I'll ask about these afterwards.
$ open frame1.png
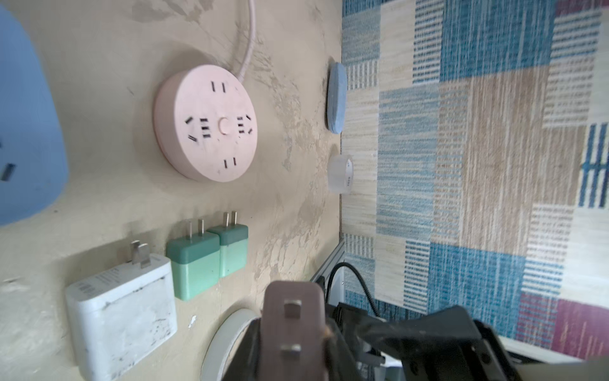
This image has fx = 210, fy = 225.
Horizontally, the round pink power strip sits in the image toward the left.
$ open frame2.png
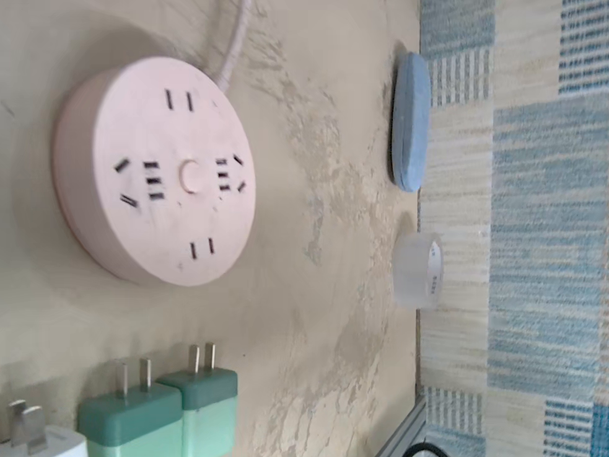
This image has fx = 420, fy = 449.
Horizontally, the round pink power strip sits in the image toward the left.
